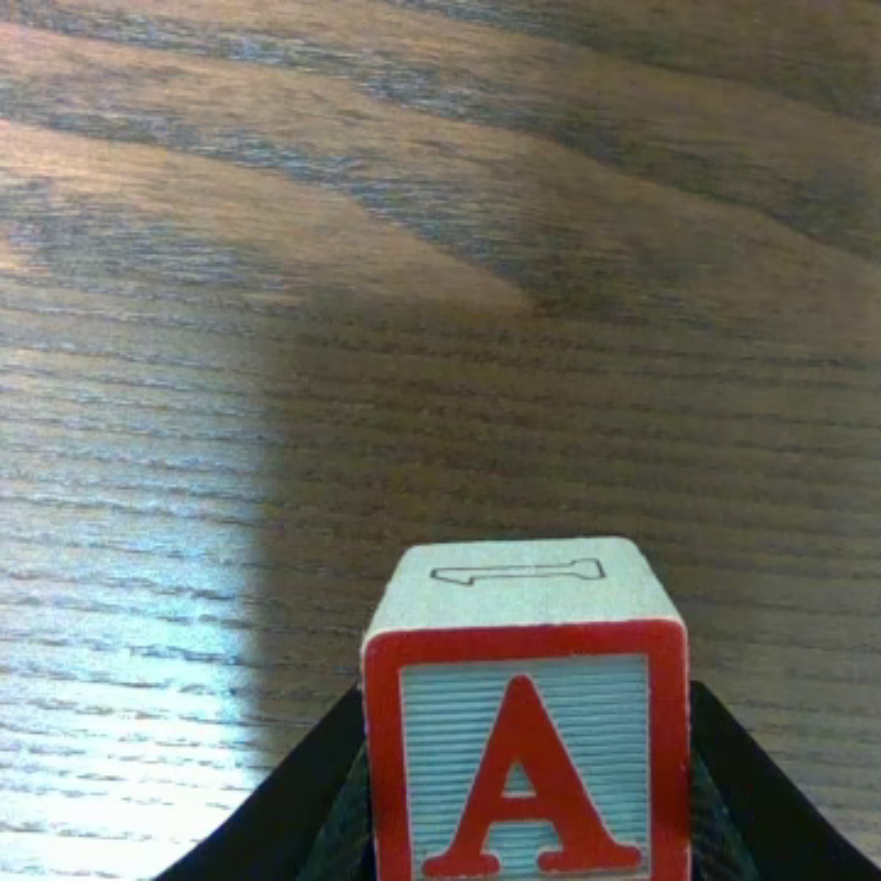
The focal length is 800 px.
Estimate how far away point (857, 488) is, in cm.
10.4
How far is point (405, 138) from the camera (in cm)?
9.5
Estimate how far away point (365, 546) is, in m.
0.100
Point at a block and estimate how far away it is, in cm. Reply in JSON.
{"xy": [527, 635], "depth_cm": 7.2}
